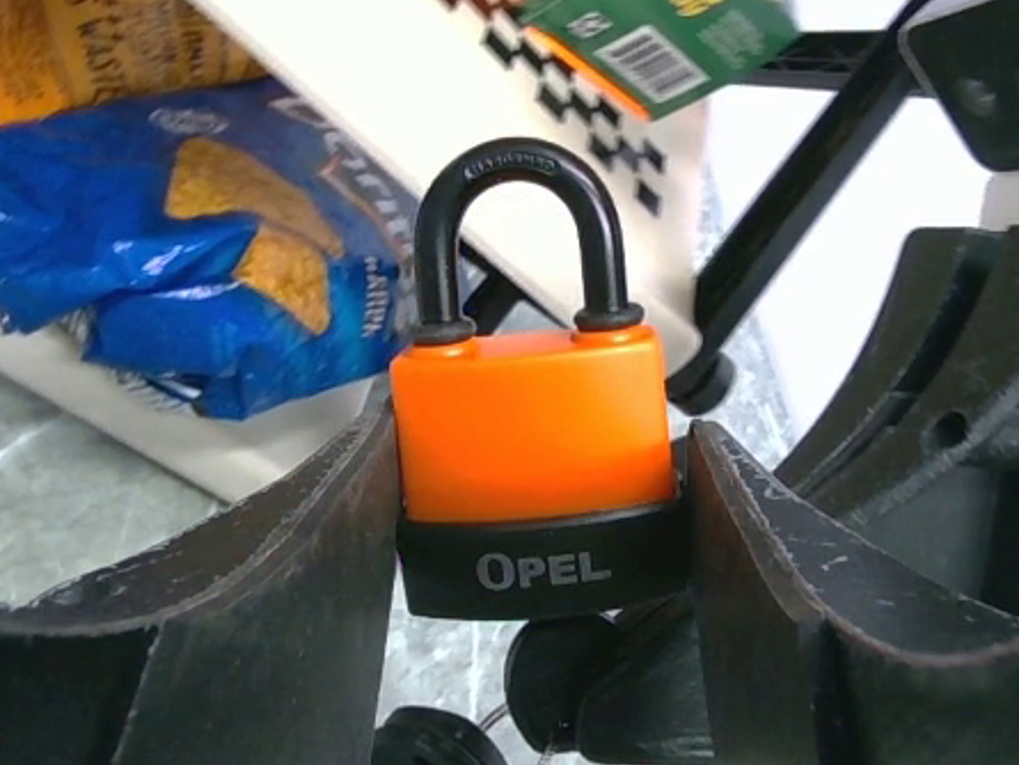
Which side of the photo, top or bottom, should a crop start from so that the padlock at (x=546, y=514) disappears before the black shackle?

Bottom

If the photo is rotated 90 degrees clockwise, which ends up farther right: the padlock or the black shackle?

The black shackle

